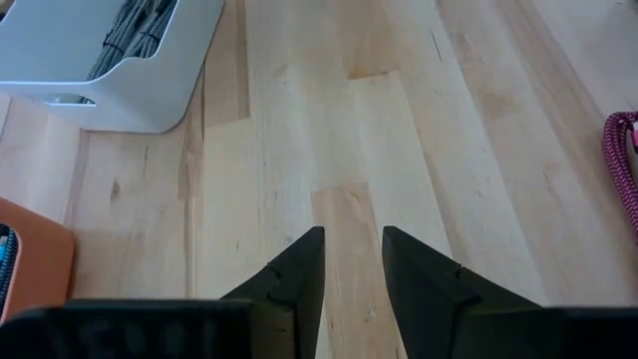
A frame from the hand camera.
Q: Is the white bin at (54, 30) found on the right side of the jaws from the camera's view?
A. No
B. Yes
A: A
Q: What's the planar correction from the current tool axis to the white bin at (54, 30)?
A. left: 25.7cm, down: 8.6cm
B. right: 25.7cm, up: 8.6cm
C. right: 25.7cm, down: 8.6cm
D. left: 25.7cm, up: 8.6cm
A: D
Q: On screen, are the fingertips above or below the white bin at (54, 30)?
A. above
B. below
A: B
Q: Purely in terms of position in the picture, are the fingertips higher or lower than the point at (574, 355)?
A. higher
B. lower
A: A
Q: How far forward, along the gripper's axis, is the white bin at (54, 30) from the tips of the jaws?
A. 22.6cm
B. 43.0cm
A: A
